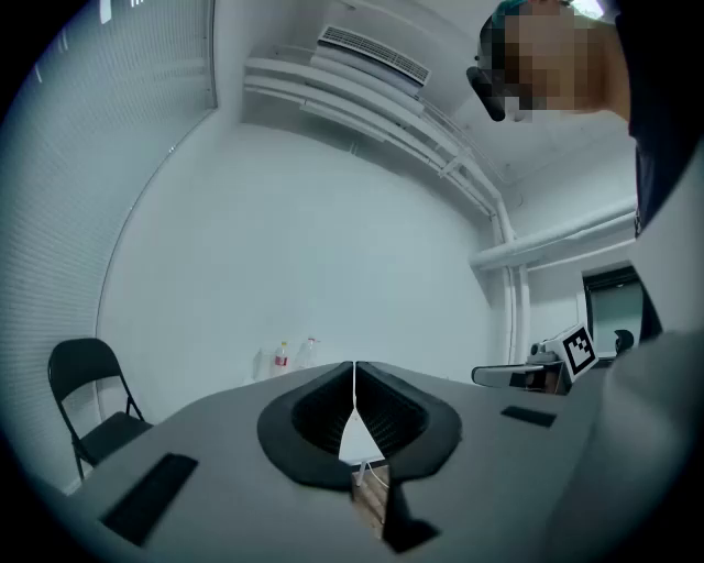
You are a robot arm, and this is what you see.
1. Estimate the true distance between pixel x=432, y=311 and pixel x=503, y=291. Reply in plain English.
Best guess: 1.29 metres.
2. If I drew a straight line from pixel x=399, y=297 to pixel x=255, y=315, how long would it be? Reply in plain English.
Straight line: 0.98 metres.
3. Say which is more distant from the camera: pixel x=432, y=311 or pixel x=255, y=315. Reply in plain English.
Pixel x=432, y=311, I'd say.
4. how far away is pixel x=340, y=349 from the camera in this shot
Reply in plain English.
The depth is 0.99 metres.
